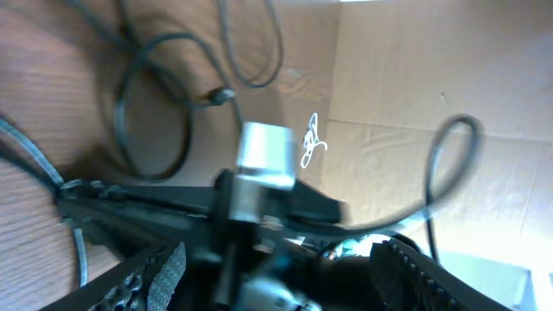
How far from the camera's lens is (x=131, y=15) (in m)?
0.184

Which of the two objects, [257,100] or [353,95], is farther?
[353,95]

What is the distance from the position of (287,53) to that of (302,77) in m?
0.134

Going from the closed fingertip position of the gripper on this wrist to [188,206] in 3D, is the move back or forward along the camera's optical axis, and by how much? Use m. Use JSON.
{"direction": "forward", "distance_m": 0.068}

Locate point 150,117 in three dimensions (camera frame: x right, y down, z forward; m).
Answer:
(-0.097, -0.029, 0.214)

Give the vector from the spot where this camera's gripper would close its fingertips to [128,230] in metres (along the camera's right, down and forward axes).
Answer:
(-0.078, 0.005, 0.051)

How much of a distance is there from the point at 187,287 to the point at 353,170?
93.5cm

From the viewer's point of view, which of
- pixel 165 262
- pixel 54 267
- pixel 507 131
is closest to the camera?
pixel 165 262

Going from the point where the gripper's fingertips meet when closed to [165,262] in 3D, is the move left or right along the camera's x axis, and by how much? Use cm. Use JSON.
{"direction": "left", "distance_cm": 3.5}

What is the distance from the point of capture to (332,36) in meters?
0.874

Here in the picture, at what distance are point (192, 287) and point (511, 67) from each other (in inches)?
41.42

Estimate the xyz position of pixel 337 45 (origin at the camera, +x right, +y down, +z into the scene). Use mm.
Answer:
(206, -386, 977)

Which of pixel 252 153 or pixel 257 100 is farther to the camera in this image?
pixel 257 100

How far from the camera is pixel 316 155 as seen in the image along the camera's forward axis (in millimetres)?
920

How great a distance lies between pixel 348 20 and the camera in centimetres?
95.2

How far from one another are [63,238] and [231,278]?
102mm

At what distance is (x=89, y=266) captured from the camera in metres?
0.180

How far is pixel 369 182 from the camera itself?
3.338 ft

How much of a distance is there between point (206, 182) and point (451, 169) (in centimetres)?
89.4

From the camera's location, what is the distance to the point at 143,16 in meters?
0.193

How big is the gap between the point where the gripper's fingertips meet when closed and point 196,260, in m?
0.070

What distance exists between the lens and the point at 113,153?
0.610 feet

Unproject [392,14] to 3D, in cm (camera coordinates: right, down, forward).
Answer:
(37.2, -46.1, 90.5)

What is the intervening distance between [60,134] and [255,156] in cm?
11.0

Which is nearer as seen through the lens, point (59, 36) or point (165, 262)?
point (165, 262)

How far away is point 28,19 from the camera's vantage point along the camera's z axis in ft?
0.429

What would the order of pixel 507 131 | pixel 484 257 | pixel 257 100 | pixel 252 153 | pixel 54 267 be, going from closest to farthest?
pixel 252 153, pixel 54 267, pixel 257 100, pixel 507 131, pixel 484 257
